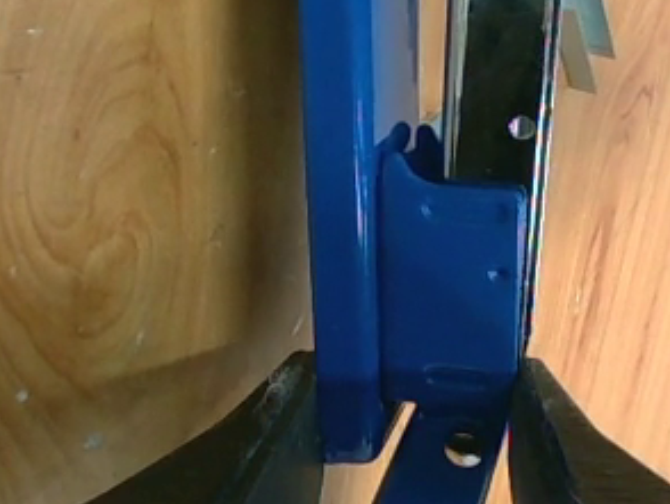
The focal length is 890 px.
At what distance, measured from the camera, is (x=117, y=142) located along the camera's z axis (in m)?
0.125

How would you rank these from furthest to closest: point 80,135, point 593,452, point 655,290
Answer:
point 655,290, point 80,135, point 593,452

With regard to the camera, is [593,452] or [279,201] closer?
[593,452]

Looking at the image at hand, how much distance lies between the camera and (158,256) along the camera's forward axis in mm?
136

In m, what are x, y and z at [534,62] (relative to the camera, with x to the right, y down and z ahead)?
(0.028, -0.026, 0.121)

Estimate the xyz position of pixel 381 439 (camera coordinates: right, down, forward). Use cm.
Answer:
(0.7, 2.9, 13.6)

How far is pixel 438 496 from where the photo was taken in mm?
137

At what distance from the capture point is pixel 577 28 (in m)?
0.210

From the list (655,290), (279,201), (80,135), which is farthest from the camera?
(655,290)

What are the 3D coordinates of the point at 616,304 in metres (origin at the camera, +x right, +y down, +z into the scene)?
(0.104, 0.019, 0.318)

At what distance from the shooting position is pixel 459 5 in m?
0.122

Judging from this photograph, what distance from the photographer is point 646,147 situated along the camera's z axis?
29.4cm

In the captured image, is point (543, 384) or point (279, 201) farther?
point (279, 201)

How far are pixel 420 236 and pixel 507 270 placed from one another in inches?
0.53

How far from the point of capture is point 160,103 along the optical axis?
0.128 meters

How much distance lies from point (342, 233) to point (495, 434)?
0.039 m

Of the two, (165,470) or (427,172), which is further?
(427,172)

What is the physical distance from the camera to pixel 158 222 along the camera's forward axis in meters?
0.134

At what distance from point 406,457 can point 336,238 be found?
0.036 metres

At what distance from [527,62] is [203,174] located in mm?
51

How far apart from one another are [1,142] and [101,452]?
0.051m

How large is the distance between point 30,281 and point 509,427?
0.222 feet

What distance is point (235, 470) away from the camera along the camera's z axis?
0.096 meters
